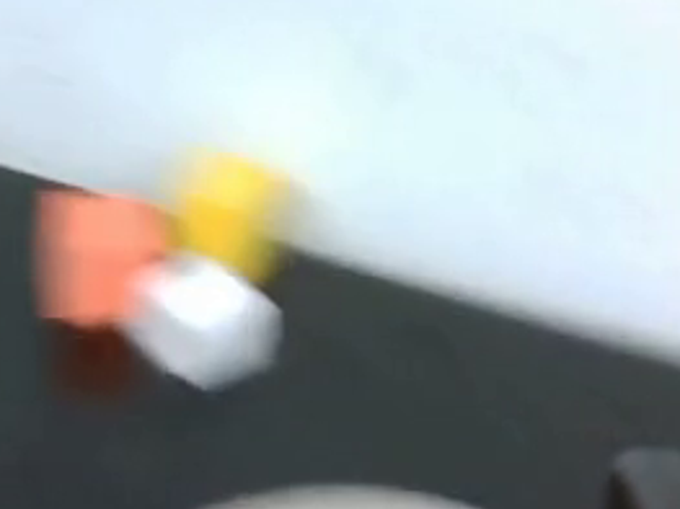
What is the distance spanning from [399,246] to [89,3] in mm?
161

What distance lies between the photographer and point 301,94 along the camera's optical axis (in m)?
0.620

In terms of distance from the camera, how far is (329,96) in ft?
2.022

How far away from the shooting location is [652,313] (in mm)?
627

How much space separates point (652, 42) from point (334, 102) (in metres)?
0.123

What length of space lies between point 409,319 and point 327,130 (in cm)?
8.1

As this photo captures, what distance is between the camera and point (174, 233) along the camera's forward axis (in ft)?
2.022

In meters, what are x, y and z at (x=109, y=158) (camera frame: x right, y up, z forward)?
(-0.098, 0.041, 0.667)

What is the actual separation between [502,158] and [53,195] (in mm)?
189

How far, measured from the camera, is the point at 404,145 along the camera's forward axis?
619mm

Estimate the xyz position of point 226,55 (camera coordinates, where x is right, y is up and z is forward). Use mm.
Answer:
(-45, 79, 619)

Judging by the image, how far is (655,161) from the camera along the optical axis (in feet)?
1.937

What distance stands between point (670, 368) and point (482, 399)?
7.8 centimetres

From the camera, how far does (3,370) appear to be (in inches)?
22.19

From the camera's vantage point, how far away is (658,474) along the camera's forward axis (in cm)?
11.5

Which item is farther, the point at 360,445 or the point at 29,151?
the point at 29,151

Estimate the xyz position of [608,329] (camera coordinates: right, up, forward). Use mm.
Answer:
(104, -29, 633)

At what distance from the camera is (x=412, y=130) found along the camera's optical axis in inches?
24.19
